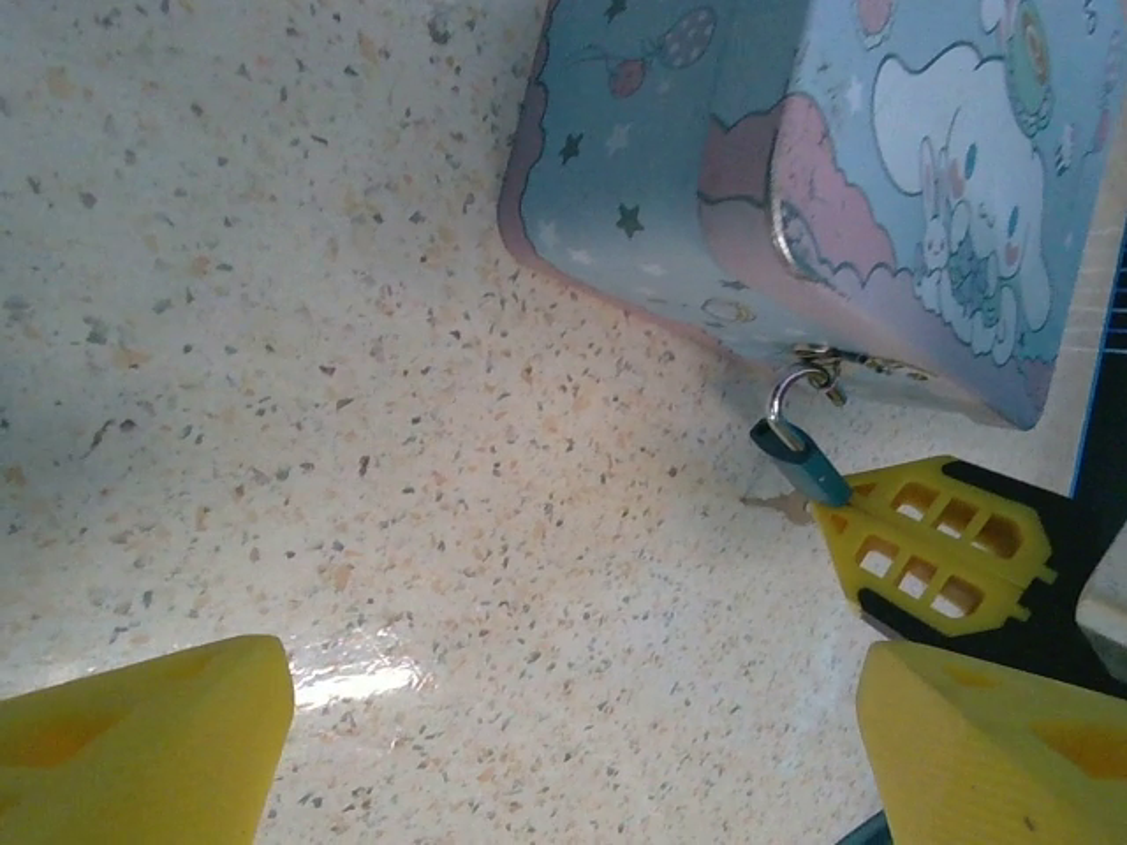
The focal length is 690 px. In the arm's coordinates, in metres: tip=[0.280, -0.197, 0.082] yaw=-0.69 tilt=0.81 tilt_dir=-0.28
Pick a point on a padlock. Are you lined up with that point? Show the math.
Padlock: pixel (784, 440)
Where the gripper would land if lowered vertically: (340, 540)
Error right in the image ~ 0.115 m
Error up in the image ~ 0.010 m
Image right, in the arm's axes = (cos(yaw), sin(yaw)) = (cos(-0.69), sin(-0.69)) = (0.771, -0.637)
Image up, in the arm's axes = (-sin(yaw), cos(yaw)) = (0.637, 0.771)
Move = error right * image right + error up * image up = 0.115 * (0.771, -0.637) + 0.010 * (0.637, 0.771) = (0.095, -0.066) m
New position = tip + move = (0.280, -0.197) + (0.095, -0.066) = (0.375, -0.263) m
Distance to move = sqrt(0.095**2 + (-0.066)**2) = 0.116 m
Lined up (within 0.02 m)? 0.116 >= 0.02, so no
